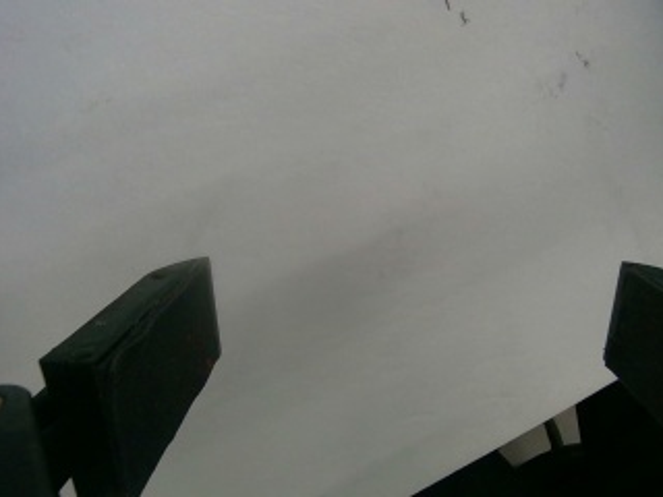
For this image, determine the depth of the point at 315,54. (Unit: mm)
161 millimetres

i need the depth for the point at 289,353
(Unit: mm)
159 millimetres

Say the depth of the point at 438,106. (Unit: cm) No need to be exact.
17 centimetres

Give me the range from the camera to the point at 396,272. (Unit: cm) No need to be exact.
16 centimetres

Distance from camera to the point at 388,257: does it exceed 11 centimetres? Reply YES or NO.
YES

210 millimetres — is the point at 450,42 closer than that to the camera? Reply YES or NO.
YES

